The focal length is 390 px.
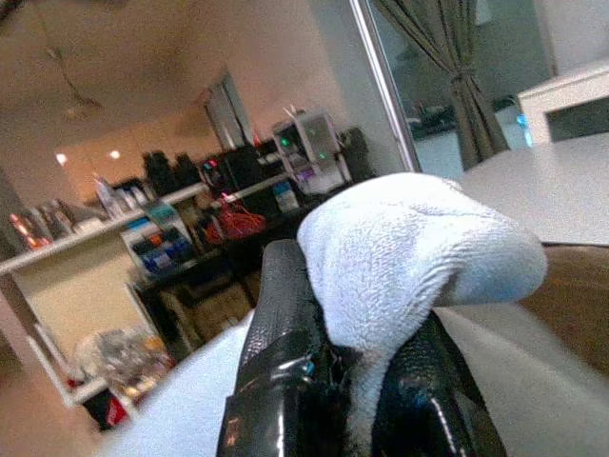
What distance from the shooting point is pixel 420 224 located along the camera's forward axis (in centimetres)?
6.6

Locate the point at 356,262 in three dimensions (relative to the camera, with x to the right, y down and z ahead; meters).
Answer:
(0.008, 0.006, 0.064)

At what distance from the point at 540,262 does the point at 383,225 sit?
0.030 meters

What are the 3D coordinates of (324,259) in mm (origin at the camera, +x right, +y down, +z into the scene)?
(4, 6, 70)

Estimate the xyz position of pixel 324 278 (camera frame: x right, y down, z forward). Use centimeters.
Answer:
(0.3, 1.0, 6.8)

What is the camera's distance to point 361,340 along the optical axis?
62 mm

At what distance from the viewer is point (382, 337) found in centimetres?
6.1

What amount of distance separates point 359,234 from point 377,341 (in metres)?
0.018

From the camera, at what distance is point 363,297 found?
0.203ft

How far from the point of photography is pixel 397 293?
2.39 inches

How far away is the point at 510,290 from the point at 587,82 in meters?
1.236

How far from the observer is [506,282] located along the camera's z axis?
0.065 meters

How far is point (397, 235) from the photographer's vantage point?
0.064 metres

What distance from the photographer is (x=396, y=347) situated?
0.061 meters

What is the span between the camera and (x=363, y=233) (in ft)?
0.214
